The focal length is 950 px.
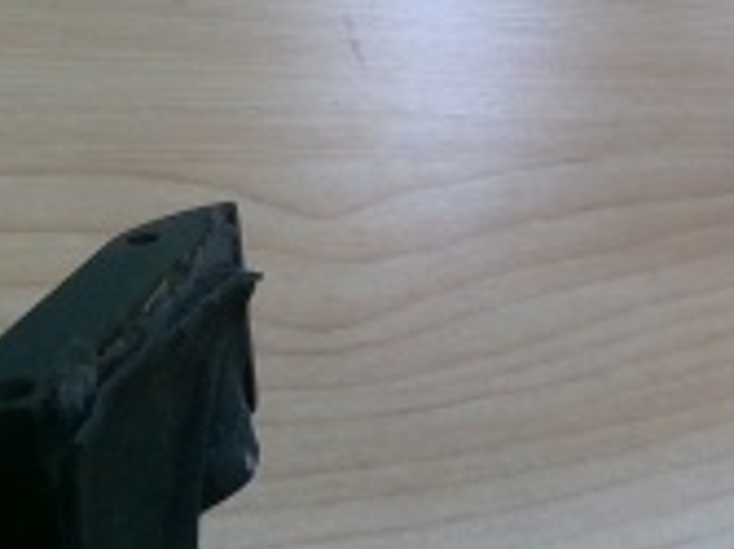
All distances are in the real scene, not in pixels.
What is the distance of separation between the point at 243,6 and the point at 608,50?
8.3 cm

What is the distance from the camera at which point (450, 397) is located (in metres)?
0.14

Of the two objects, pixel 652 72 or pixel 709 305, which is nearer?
pixel 709 305

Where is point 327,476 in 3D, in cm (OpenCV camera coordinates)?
(-0.5, 2.8, 13.4)

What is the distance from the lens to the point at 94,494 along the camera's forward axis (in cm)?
7.2

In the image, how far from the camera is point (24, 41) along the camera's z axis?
19.1 centimetres

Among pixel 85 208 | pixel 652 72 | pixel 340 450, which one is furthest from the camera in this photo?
pixel 652 72

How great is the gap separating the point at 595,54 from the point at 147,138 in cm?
10.3

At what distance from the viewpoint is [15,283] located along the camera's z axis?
0.15 m

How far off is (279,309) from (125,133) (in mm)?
48

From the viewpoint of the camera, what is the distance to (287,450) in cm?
13.6

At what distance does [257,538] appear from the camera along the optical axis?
127 mm

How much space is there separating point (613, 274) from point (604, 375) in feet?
0.08

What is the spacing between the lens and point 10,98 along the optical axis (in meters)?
0.18

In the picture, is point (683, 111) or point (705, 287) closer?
point (705, 287)

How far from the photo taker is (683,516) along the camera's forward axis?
0.440ft

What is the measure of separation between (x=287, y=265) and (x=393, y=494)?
4.4 centimetres

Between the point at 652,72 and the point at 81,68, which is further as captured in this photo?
the point at 652,72

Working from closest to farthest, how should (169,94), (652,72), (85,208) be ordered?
(85,208) → (169,94) → (652,72)

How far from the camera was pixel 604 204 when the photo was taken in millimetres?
179

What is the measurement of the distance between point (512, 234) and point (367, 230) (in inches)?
1.03

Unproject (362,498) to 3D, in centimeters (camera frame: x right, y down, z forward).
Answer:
(0.0, 3.0, 13.2)

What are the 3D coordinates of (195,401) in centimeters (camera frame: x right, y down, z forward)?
(-1.5, 1.1, 8.7)
